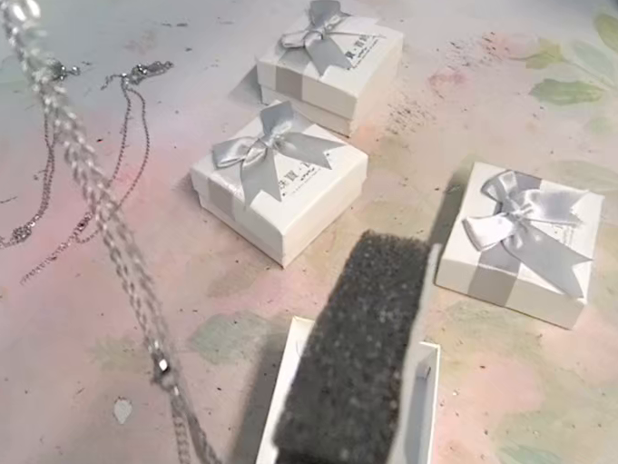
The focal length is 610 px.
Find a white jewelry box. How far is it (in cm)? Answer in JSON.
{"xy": [489, 275], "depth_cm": 31.9}
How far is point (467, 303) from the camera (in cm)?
33.2
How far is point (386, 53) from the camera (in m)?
0.401
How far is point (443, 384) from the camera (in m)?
0.305
